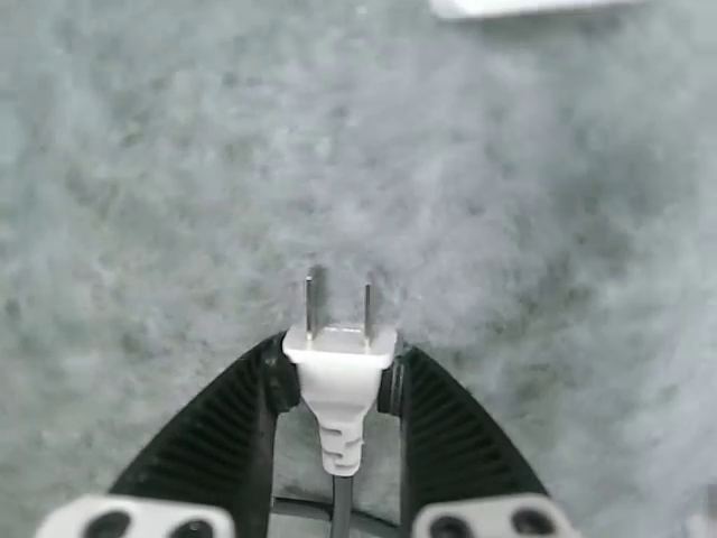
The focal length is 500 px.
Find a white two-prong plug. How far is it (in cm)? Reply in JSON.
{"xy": [342, 359], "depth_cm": 10.8}
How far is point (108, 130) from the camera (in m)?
0.097
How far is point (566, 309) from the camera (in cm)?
11.9
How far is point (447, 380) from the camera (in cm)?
10.8
